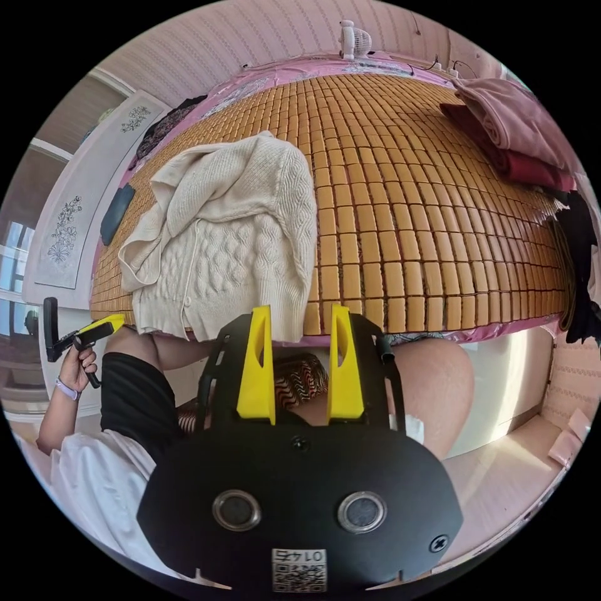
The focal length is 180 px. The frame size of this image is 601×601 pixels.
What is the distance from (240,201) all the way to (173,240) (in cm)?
15.2

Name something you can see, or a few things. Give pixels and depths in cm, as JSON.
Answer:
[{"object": "cardigan", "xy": [231, 250], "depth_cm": 20.7}, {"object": "mat", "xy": [438, 238], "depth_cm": 15.2}]

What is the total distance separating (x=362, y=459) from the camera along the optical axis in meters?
0.04

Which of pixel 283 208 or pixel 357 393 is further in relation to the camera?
pixel 283 208

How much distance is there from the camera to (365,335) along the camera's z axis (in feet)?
0.29

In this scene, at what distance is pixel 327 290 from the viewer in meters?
0.18

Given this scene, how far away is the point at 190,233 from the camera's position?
23.0 cm

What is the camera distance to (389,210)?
168mm

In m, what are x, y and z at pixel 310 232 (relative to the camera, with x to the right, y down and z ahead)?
(0.009, -0.078, 0.176)

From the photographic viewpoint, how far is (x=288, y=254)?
0.611ft

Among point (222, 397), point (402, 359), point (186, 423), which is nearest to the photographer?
point (222, 397)

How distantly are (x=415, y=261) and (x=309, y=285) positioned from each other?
4.59 inches

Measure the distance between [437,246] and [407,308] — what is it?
80mm

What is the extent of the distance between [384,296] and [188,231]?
0.29 meters

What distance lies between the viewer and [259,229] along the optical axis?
0.639ft

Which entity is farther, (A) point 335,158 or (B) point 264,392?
(A) point 335,158

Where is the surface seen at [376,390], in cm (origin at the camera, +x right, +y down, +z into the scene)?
(3.1, 3.5, 6.4)

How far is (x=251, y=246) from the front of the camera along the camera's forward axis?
0.653ft
